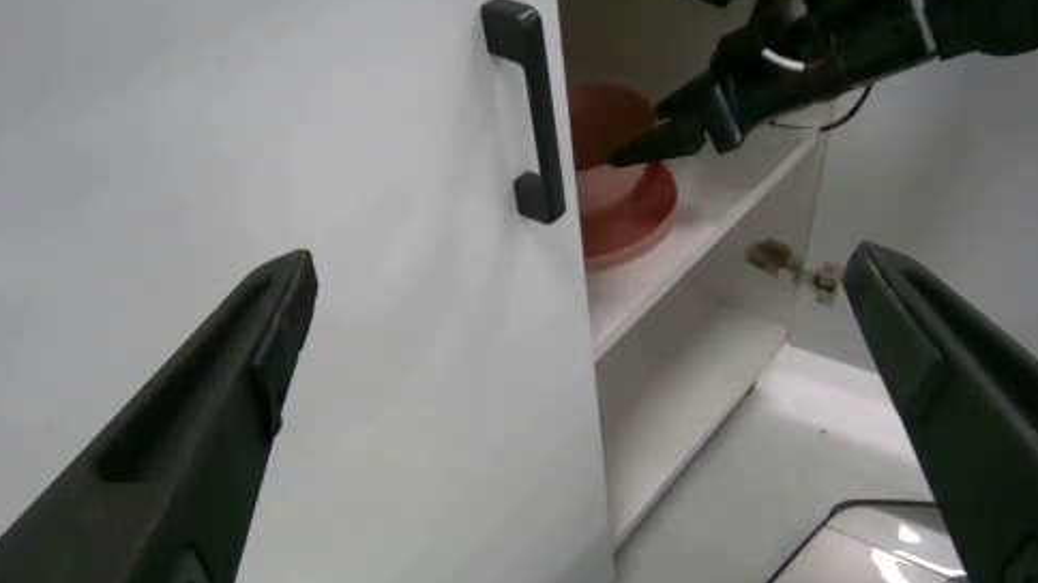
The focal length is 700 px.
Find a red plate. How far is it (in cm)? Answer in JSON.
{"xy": [627, 228], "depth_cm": 56.3}
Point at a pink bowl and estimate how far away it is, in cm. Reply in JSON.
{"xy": [612, 112], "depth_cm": 59.1}
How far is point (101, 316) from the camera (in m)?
0.198
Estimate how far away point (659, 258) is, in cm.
55.9
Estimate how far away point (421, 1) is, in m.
0.245
